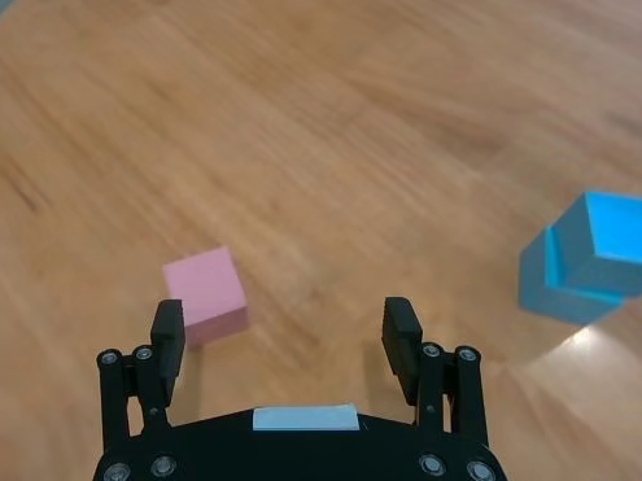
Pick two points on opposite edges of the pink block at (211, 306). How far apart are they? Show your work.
Actual size ≈ 3.8 cm
Edges: (193, 256), (222, 336)
Size in pixels = √((222 - 193)² + (336 - 256)²) = 85 px
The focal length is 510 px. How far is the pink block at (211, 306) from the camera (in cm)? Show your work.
Distance from the camera = focal length × actual size / size in pixels = 510 × 3.8 / 85 = 22.8 cm
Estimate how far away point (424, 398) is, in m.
0.130
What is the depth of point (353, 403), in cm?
21.5
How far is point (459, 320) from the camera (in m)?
0.234
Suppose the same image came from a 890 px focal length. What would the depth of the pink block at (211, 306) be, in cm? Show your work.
Distance from the camera = focal length × actual size / size in pixels = 890 × 3.8 / 85 = 39.8 cm
